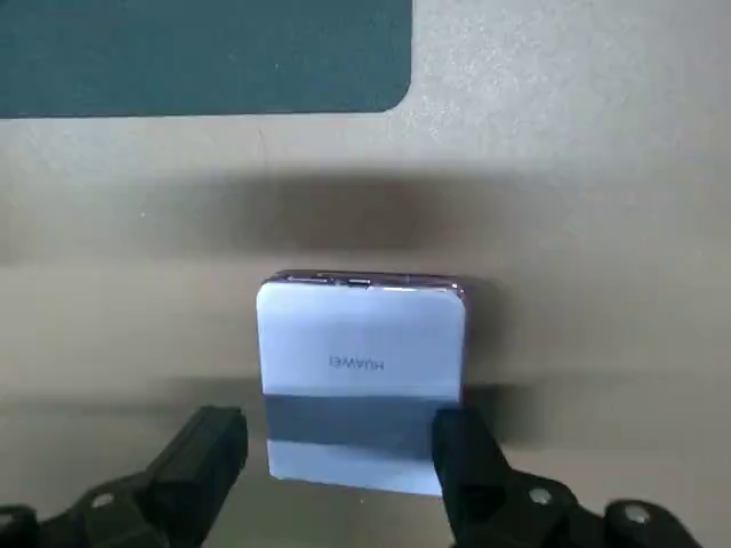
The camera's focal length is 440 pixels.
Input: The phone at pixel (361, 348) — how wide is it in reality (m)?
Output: 0.068
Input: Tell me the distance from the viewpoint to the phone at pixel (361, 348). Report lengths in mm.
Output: 146
